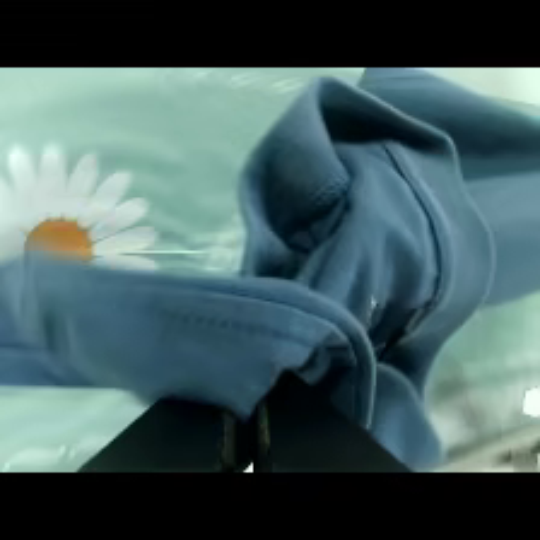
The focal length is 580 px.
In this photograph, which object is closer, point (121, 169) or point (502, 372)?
point (121, 169)

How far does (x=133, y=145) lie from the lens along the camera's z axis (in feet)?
1.17

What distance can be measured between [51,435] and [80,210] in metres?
0.13

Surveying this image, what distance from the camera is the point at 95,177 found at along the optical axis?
1.123ft

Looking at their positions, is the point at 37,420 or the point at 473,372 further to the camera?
the point at 473,372

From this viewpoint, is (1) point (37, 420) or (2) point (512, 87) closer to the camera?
(1) point (37, 420)

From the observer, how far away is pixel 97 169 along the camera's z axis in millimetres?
343

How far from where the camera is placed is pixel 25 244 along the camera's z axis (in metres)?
0.32

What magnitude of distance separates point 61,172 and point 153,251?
7.1 cm

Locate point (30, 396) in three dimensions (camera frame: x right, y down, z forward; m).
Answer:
(-0.123, 0.065, 0.322)

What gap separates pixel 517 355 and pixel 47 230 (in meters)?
0.46

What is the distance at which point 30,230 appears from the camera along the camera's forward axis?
1.054 feet

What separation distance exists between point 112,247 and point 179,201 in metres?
0.05

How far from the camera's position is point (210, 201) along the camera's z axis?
15.07 inches

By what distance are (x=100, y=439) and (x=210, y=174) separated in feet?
0.59

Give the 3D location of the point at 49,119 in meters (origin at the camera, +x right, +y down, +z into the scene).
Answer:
(-0.115, -0.091, 0.330)

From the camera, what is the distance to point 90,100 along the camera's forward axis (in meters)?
0.34

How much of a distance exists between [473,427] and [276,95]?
1.159ft

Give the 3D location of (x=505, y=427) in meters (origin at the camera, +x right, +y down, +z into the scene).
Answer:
(0.245, 0.144, 0.560)

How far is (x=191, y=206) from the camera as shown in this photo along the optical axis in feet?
1.23

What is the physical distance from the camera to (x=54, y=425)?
33.0 cm
